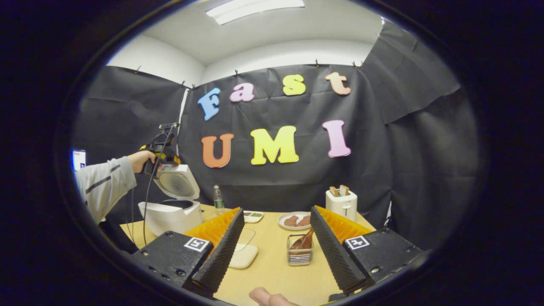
dist the surface at column 300, row 81 to the surface at column 306, row 181 - 948 millimetres
dist the surface at column 250, row 95 to the surface at column 328, row 61 - 1043 millimetres
dist the surface at column 163, row 199 to the surface at column 277, row 76 - 1654 millimetres
the surface at column 163, row 199 distance from viewpoint - 858 millimetres
distance camera to the surface at column 250, row 95 - 1085 millimetres
